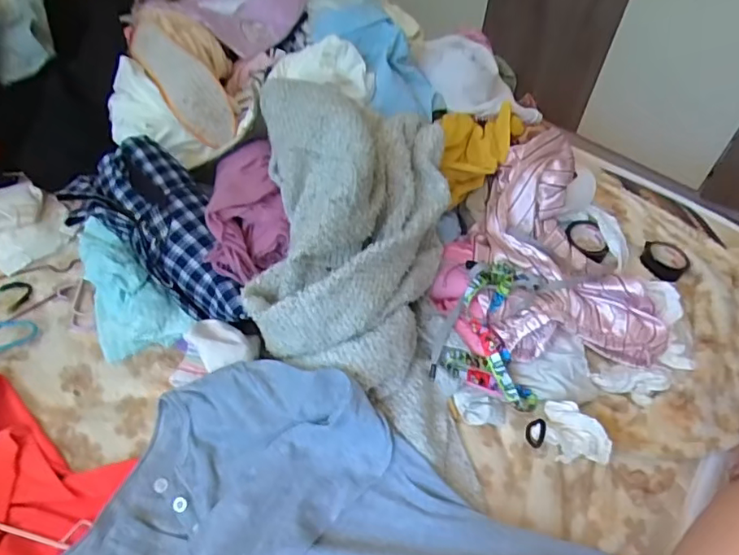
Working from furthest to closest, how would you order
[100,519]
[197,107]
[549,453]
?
[197,107]
[549,453]
[100,519]

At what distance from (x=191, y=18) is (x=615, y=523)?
2.812 feet

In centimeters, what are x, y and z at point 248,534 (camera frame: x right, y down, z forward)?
(-11.4, 24.1, 52.1)

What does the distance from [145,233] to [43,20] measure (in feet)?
1.38

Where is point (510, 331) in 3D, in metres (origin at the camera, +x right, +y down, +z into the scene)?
(0.164, 0.063, 0.640)

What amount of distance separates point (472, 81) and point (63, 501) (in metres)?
0.72

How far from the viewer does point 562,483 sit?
0.59m

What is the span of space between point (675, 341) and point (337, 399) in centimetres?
43.3

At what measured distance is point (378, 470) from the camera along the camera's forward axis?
0.58 meters

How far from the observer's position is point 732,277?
0.80 meters

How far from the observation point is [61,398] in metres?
0.62

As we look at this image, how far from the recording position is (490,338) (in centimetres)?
63.8

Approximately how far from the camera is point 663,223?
87.7cm

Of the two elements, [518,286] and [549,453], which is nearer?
[549,453]

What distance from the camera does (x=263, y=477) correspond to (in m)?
0.55

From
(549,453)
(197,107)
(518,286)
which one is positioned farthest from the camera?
(197,107)

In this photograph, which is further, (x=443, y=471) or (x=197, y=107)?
(x=197, y=107)

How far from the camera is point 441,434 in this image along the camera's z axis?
1.982 ft

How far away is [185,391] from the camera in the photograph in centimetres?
57.3

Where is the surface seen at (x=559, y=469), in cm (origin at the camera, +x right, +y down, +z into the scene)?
(20.4, 20.6, 59.5)

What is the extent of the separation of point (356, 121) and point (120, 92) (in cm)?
36.6

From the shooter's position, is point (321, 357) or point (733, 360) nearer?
point (321, 357)

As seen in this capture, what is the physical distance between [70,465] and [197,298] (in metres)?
0.21
